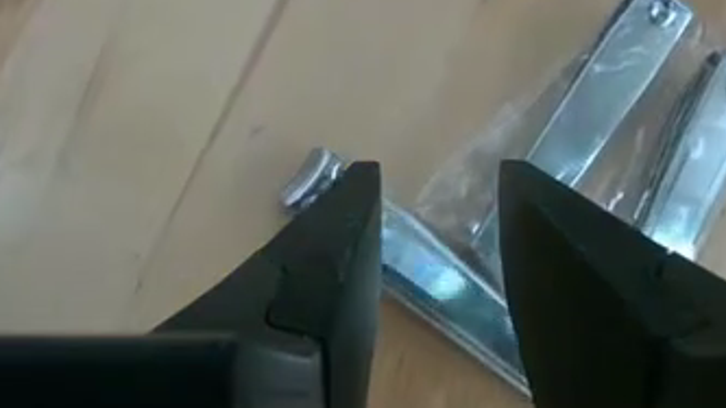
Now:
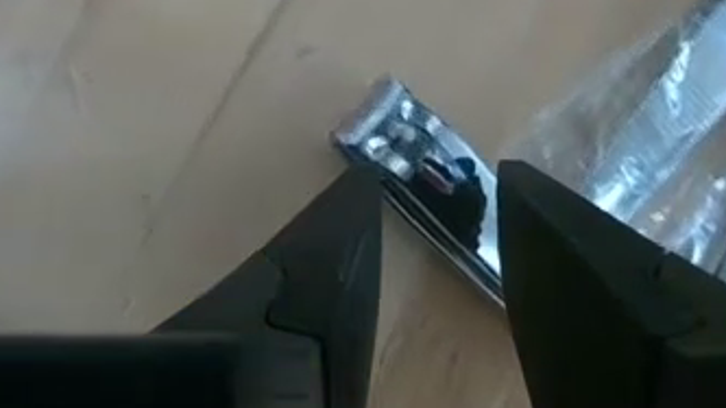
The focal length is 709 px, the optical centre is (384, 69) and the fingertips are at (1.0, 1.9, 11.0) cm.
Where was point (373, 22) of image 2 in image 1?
[308, 102]
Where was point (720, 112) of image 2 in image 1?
[602, 142]
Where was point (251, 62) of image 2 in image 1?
[213, 143]
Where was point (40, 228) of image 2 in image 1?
[52, 291]
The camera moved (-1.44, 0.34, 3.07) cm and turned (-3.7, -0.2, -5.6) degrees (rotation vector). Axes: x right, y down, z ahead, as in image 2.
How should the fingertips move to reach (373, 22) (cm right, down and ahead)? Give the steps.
Same point in image 1: (308, 102)
Lens distortion: small
Corrected for the turn = (308, 102) rotated by (3.7, 0.2, 5.6) degrees = (310, 49)
Shift in x = 310 - 373 = -63 px
Pixels from centre = 310 - 384 = -74 px
Depth = (focal length × move right - pixels from centre × move ahead) / shift = (709 × (-1.44) - (-74) × 3.07) / (-63) = (-1020.96 - (-227.18)) / (-63) = -793.78 / (-63) = 12.6 cm
Right of the camera = (x - centre x) × depth / focal length = (373 - 384) × 12.6 / 709 = -0.2 cm
Down from the camera = (y - centre y) × depth / focal length = (22 - 69) × 12.6 / 709 = -0.8 cm
From the fingertips = (right, down, depth) - fingertips = (-0.2, -0.8, 12.6) - (1.0, 1.9, 11.0) = (-1.2, -2.7, 1.6) cm
Between the fingers? no
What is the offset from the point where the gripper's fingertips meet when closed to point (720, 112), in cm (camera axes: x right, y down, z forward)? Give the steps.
Same point in image 1: (602, 142)
Lens distortion: small
Corrected for the turn = (602, 142) rotated by (3.7, 0.2, 5.6) degrees = (598, 117)
Shift in x = 598 - 720 = -122 px
Pixels from centre = 598 - 384 = 214 px
Depth = (focal length × move right - pixels from centre × move ahead) / shift = (709 × (-1.44) - 214 × 3.07) / (-122) = (-1020.96 - 656.98) / (-122) = -1677.94 / (-122) = 13.8 cm
Right of the camera = (x - centre x) × depth / focal length = (720 - 384) × 13.8 / 709 = 6.5 cm
Down from the camera = (y - centre y) × depth / focal length = (112 - 69) × 13.8 / 709 = 0.8 cm
From the fingertips = (right, down, depth) - fingertips = (6.5, 0.8, 13.8) - (1.0, 1.9, 11.0) = (5.5, -1.1, 2.8) cm
Between the fingers? no
